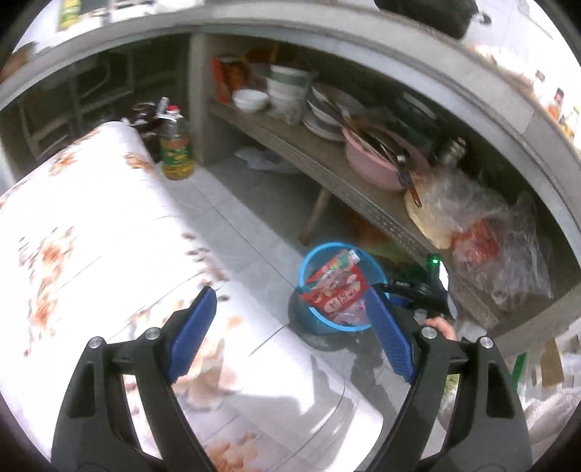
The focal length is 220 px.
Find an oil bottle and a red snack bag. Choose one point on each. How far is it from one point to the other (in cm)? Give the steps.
Oil bottle: at (178, 164), depth ≈ 87.6 cm
Red snack bag: at (337, 284), depth ≈ 47.5 cm
Difference in the image plane ≈ 73.8 cm
Depth difference = 87.6 − 47.5 = 40.1 cm
Straight-line distance = √(difference in the image plane² + depth difference²) = √(73.8² + 40.1²) = 84.0 cm
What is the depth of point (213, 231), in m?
0.81
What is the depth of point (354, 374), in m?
0.59
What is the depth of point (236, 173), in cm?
103.3
